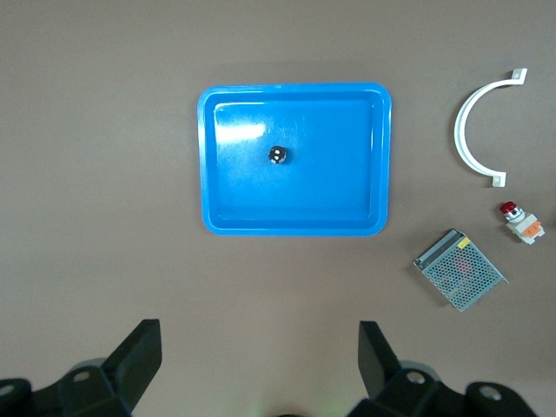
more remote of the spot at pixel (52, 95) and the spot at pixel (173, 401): The spot at pixel (173, 401).
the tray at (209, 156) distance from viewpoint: 61.5 centimetres.
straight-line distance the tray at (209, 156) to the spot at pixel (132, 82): 19.7 centimetres.
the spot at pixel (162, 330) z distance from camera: 70.3 centimetres.
